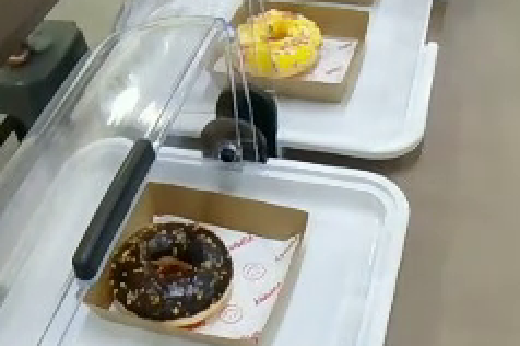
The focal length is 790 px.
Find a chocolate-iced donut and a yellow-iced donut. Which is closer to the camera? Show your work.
Chocolate-iced donut: pixel (169, 270), depth ≈ 56.8 cm
Yellow-iced donut: pixel (280, 44), depth ≈ 74.9 cm
Compare the depths: 56.8 < 74.9
Answer: chocolate-iced donut
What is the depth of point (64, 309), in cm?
37.7
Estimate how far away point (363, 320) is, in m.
0.55
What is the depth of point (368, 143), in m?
0.67
